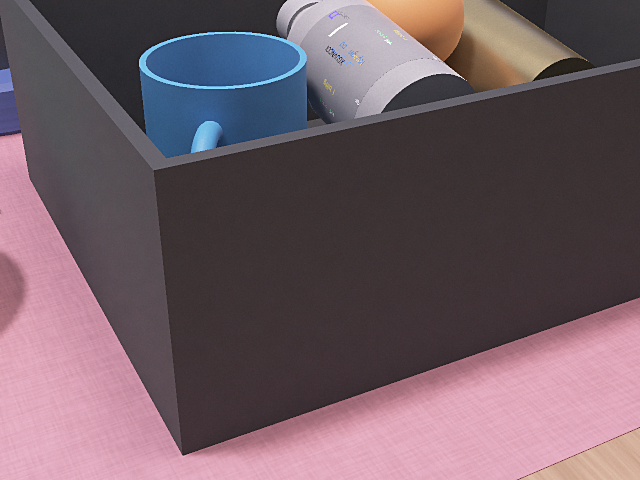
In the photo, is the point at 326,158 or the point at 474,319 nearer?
the point at 326,158

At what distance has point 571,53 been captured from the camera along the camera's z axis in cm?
50.4

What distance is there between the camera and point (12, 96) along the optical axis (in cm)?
58.7

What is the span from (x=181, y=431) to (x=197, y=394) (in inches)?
0.65

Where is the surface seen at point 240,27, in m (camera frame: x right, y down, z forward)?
(-0.048, -0.128, 0.560)

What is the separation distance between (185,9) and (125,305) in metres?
0.226

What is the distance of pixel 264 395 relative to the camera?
355 mm

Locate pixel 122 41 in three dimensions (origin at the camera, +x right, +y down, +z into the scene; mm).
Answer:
(-113, -113, 530)

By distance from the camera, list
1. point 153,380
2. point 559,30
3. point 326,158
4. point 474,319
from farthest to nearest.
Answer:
point 559,30
point 474,319
point 153,380
point 326,158

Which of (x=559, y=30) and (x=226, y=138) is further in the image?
(x=559, y=30)

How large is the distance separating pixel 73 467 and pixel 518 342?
19.5cm

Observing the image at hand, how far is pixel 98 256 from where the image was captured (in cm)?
40.8

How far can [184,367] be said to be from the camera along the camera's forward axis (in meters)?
0.331

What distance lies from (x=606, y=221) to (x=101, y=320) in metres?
0.230

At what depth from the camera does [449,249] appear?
0.366m

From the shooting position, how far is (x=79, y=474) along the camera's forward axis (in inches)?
13.45

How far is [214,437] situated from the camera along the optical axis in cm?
35.3

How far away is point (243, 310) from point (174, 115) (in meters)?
0.111

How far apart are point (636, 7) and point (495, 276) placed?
29.1 cm

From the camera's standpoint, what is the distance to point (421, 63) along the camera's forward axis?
412 mm

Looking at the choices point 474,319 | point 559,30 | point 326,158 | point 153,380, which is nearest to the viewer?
point 326,158

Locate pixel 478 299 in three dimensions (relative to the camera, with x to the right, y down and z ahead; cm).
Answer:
(6.6, 2.5, 38.8)
